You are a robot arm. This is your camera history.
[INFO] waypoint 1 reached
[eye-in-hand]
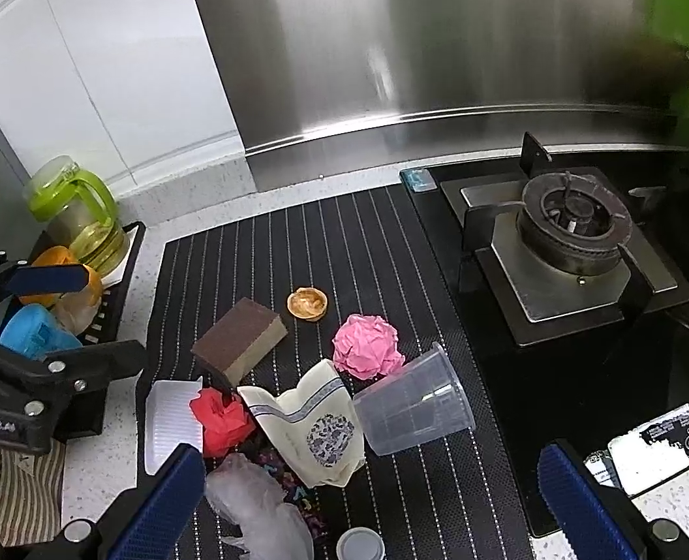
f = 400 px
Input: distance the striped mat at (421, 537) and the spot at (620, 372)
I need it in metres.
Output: 0.207 m
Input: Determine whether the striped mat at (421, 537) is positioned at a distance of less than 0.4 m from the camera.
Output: yes
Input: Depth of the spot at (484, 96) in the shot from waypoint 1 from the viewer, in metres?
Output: 0.445 m
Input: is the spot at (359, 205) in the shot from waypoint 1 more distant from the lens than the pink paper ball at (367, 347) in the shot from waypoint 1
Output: yes
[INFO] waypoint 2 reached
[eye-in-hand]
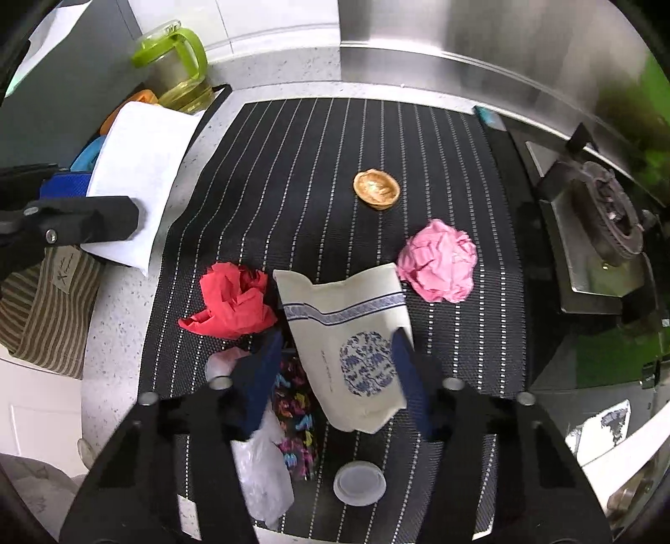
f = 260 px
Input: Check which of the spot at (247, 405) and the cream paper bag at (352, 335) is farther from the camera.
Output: the cream paper bag at (352, 335)
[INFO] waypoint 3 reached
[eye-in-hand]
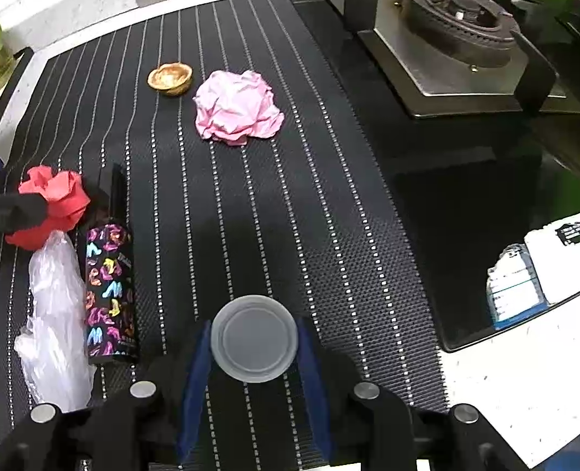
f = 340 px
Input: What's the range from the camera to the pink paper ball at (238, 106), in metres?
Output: 0.187 m
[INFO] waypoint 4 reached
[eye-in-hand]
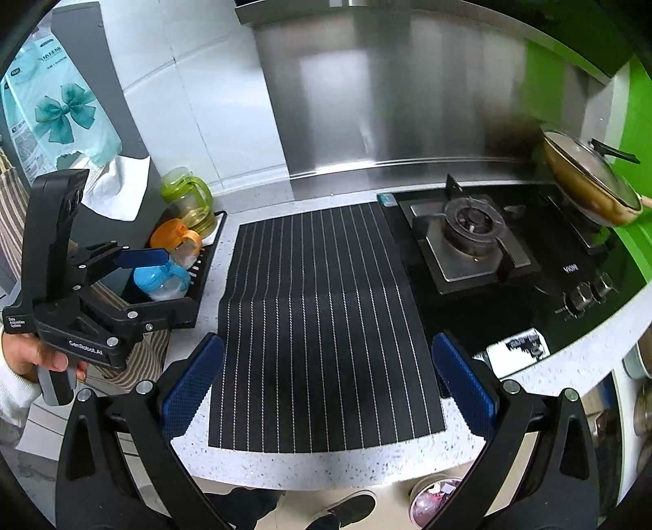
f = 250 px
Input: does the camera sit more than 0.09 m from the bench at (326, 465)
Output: yes
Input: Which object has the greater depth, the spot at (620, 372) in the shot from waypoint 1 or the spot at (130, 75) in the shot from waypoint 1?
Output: the spot at (130, 75) in the shot from waypoint 1
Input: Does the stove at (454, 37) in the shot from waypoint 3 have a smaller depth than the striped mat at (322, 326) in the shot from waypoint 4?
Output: yes
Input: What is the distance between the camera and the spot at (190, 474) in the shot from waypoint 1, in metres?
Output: 0.095 m
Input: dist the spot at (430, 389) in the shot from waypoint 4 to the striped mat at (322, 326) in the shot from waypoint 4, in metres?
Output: 0.169 m
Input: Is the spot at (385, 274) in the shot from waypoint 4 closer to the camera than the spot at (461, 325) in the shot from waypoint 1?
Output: no
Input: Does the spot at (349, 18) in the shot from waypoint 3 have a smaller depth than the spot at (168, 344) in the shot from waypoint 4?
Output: yes
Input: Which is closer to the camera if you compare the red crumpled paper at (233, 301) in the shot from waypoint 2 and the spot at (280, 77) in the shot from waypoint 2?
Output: the red crumpled paper at (233, 301) in the shot from waypoint 2
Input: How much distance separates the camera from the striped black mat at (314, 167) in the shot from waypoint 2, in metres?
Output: 0.218 m
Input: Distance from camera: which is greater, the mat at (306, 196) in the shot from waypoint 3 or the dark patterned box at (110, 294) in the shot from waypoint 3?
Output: the mat
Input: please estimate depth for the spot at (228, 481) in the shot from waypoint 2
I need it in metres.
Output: 0.039 m
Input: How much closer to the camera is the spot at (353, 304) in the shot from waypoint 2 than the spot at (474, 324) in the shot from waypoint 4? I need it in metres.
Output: 0.140 m
